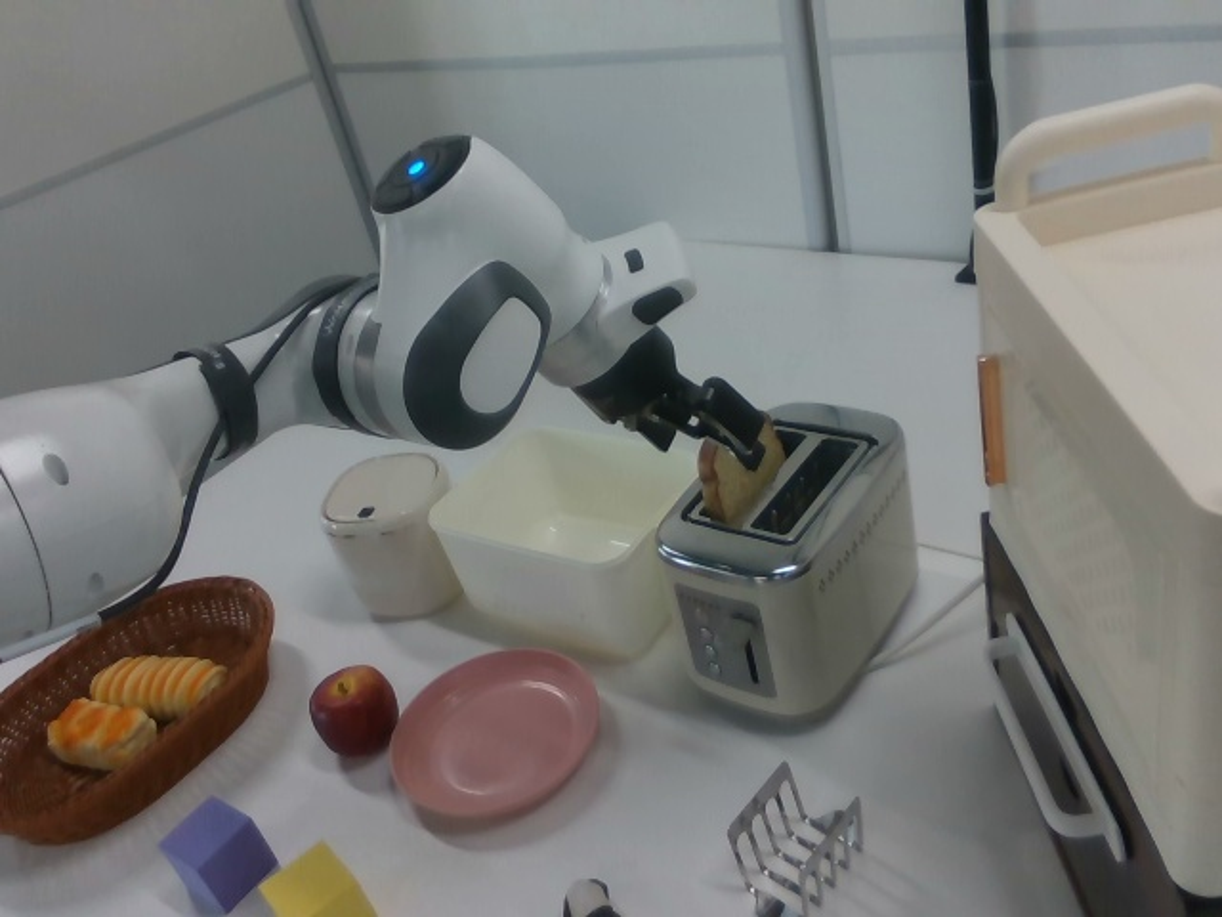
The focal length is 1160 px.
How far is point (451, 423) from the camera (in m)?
0.67
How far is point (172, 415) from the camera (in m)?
0.64
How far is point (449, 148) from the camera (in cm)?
67.1
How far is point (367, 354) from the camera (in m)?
0.67
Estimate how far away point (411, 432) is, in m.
0.68
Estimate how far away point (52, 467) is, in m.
0.50
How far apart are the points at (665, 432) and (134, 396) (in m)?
0.46
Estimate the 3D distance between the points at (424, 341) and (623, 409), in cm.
19.5
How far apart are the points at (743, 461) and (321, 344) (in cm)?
32.7
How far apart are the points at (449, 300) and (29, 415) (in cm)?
23.1
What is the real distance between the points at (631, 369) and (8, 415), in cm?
39.1
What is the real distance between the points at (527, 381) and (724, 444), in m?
0.21
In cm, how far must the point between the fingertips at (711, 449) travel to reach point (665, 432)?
4.5
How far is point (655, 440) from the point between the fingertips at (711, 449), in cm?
4.7
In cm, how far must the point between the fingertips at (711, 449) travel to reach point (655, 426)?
4.9
